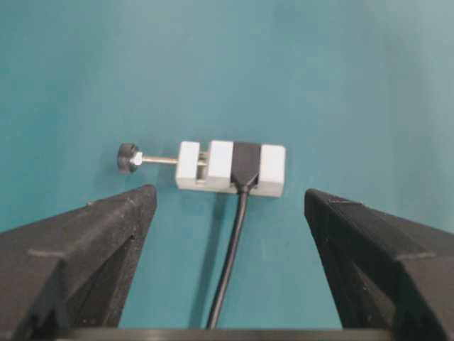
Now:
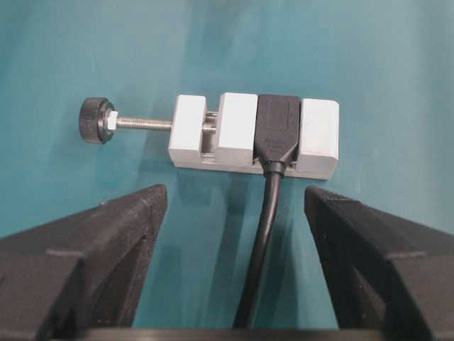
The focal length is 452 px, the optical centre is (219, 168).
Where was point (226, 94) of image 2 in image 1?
[213, 141]
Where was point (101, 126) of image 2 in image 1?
[131, 162]
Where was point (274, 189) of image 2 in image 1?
[243, 203]
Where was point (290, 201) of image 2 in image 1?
[255, 211]
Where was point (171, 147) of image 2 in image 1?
[176, 176]
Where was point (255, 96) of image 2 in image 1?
[232, 142]
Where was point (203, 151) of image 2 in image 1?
[197, 178]
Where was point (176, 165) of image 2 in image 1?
[179, 188]
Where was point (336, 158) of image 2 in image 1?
[283, 182]
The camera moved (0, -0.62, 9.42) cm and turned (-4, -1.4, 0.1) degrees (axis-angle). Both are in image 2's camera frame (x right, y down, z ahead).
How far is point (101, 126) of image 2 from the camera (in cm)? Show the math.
Match in image 1: (131, 162)
Lens distortion: small
Without the rotation = (131, 162) rotated by (4, 1.4, -0.1) degrees = (142, 131)
Disparity in x = 142 - 101 = 41 px
Pixels from centre = 142 - 219 = -77 px
Depth = (focal length · move right - pixels from centre · move ahead) / disparity = (452 · 0 - (-77) · 9.42) / 41 = (0 - (-725.34)) / 41 = 725.34 / 41 = 17.7 cm
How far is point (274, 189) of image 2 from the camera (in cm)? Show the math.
Match in image 1: (243, 203)
Lens distortion: small
Without the rotation = (243, 203) rotated by (4, 1.4, -0.1) degrees = (254, 171)
Disparity in x = 254 - 274 = -20 px
Pixels from centre = 254 - 219 = 35 px
Depth = (focal length · move right - pixels from centre · move ahead) / disparity = (452 · 0 - 35 · 9.42) / (-20) = (0 - 329.7) / (-20) = -329.7 / (-20) = 16.5 cm
